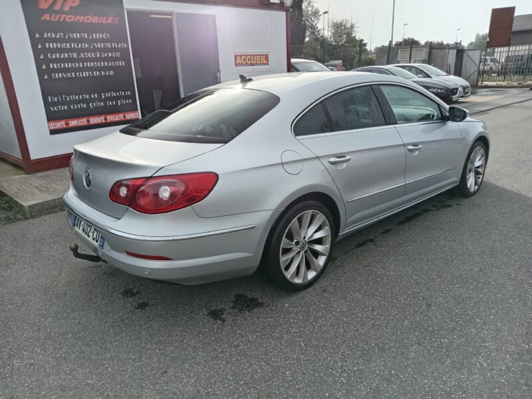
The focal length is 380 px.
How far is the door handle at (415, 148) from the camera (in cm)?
308.9
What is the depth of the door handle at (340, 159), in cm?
252.7
